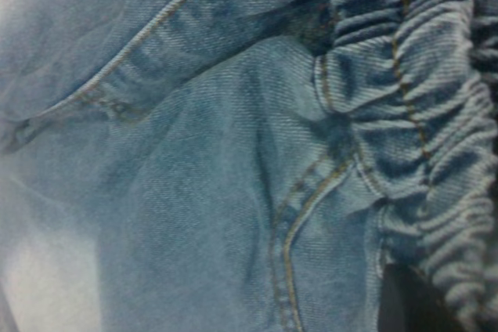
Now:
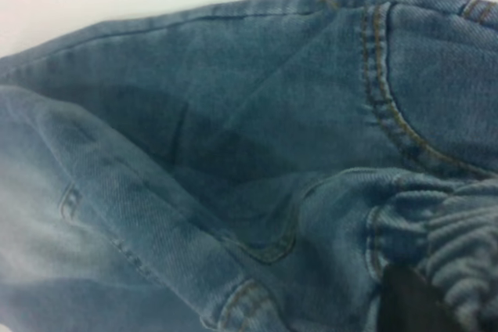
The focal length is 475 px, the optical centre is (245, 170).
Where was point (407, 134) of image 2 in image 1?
out of view
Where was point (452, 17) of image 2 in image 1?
out of view
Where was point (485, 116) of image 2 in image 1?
out of view
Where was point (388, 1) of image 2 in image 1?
out of view
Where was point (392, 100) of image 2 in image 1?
out of view
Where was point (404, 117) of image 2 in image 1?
out of view
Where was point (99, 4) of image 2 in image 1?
out of view
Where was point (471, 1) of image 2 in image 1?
out of view
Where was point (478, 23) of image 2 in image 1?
out of view
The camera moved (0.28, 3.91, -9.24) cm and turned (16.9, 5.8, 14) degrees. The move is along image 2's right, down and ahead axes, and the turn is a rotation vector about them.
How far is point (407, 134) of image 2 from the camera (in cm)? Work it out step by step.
Match in image 1: out of view, so can't triangulate
Depth: about 22.1 cm
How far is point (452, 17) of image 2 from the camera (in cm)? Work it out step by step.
Match in image 1: out of view, so can't triangulate
Depth: about 22.2 cm
